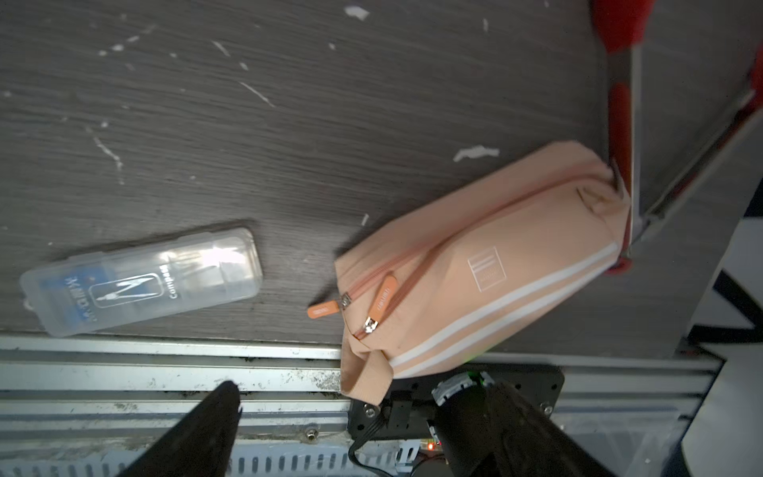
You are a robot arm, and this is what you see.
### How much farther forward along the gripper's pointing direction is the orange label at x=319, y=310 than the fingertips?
Close to 87 millimeters.

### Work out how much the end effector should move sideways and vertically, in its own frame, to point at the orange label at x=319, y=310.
You'd move 43 millimeters to the left and 39 millimeters down.

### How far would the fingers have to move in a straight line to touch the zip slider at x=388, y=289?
Looks like 83 millimeters.

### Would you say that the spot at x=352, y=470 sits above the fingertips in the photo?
No.

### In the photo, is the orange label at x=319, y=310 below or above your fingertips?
The orange label at x=319, y=310 appears above the fingertips in the photo.

